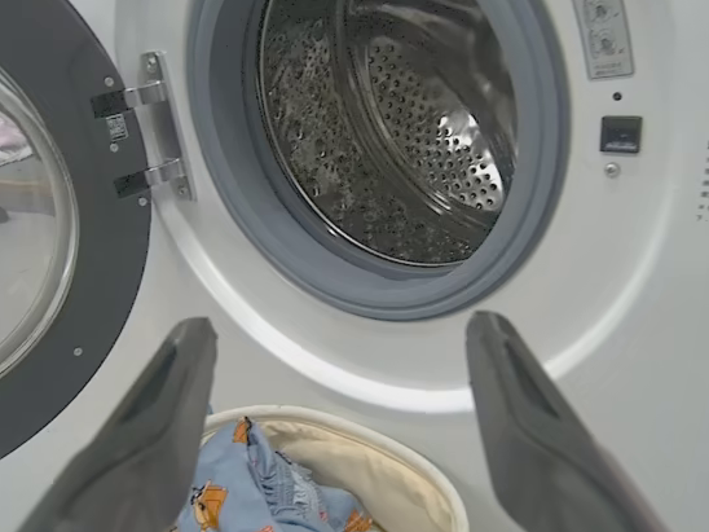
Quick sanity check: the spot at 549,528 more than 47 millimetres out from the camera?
yep
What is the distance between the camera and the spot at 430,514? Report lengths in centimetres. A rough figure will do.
~55 centimetres
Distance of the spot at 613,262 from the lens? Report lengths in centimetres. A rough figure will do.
~42 centimetres
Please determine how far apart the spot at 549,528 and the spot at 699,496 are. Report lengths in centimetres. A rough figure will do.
~44 centimetres
